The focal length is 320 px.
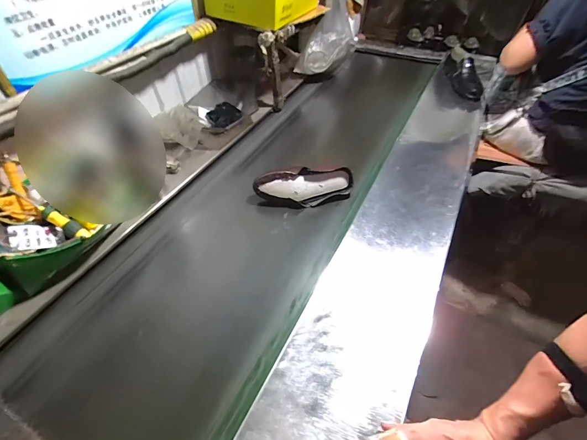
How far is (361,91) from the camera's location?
4.109ft

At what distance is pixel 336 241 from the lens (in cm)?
81.8

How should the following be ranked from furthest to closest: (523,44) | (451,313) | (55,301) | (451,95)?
(451,313)
(451,95)
(523,44)
(55,301)

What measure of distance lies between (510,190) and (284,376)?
3.010 feet

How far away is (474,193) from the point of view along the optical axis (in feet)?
3.513

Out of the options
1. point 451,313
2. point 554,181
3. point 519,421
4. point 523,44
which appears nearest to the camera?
point 519,421

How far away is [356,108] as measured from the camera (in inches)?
50.87

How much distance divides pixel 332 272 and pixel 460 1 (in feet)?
3.291

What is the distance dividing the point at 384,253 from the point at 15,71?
33.87 inches

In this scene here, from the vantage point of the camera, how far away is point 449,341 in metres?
1.297

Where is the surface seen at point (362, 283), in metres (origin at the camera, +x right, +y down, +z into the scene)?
(0.150, 0.137, 0.688)

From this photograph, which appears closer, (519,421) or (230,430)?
(519,421)

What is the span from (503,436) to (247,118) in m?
0.985

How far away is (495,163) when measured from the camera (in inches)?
39.08

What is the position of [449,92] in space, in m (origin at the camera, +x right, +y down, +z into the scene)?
(0.514, -0.419, 1.048)

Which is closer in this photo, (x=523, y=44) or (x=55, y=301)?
(x=55, y=301)

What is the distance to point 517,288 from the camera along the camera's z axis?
4.391 ft

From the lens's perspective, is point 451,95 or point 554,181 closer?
point 554,181

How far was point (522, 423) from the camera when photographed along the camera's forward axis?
41.4cm

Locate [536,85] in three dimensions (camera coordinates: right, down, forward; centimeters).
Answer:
(66.8, -36.8, 87.6)

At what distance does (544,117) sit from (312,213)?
67.3 cm

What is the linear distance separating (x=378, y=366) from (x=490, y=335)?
3.241ft

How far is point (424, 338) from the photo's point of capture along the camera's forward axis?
1.968ft
